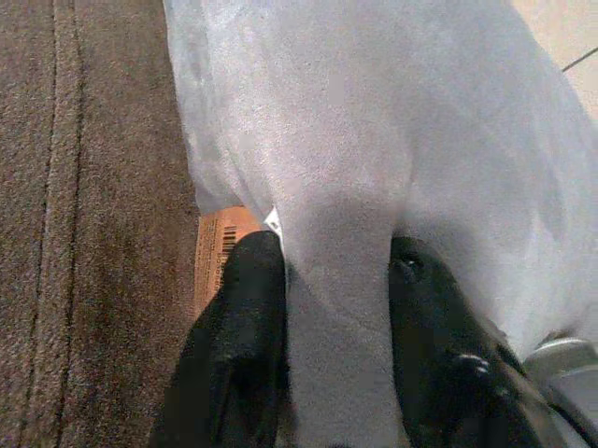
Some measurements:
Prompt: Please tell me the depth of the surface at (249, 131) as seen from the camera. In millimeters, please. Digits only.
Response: 103

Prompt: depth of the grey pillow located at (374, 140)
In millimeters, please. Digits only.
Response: 91

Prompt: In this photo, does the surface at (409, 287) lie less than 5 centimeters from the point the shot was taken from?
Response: no

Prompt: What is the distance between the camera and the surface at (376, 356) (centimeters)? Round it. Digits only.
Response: 7

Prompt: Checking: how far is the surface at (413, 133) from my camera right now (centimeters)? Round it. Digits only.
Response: 10

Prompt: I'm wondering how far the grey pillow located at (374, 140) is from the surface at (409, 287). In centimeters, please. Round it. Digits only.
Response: 4

